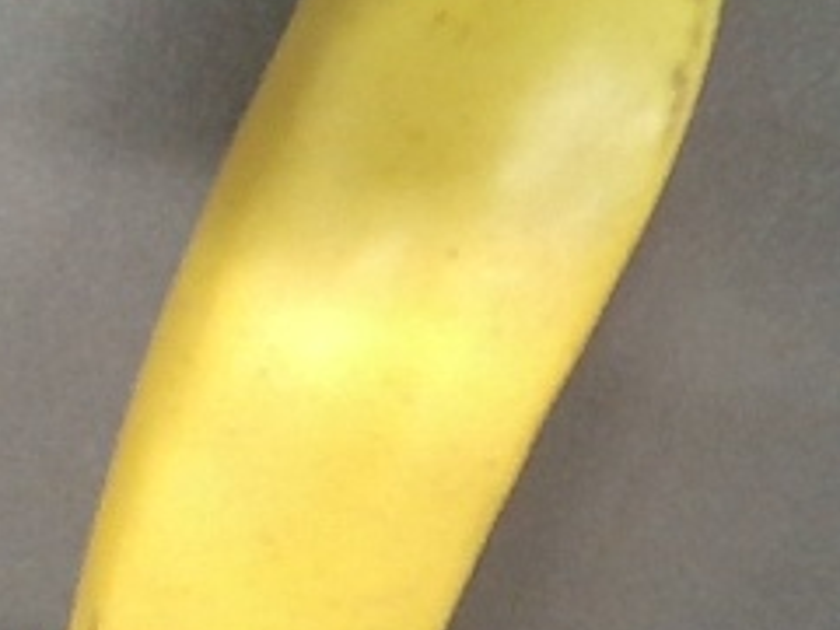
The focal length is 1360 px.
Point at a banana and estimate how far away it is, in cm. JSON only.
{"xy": [456, 141], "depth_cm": 10.7}
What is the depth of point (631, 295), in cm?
14.6
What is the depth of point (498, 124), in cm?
10.7
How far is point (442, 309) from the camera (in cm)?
10.9
